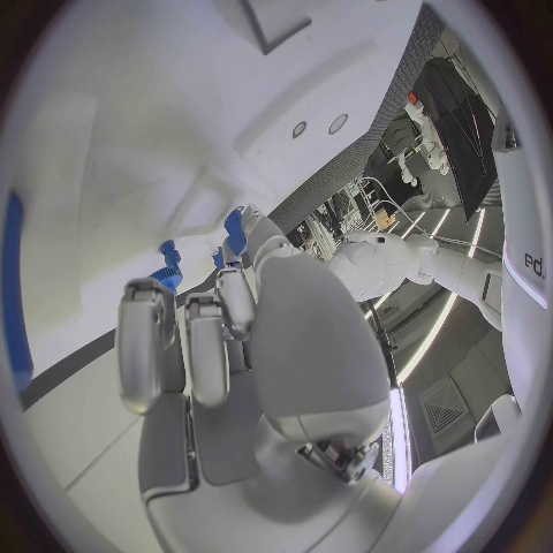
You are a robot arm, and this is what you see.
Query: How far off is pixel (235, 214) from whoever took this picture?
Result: approximately 133 millimeters
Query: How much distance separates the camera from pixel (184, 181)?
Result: approximately 78 millimeters
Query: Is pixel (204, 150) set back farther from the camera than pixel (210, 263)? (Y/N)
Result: N
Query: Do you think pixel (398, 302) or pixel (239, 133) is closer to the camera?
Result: pixel (239, 133)
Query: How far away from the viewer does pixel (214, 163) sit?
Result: approximately 82 millimeters
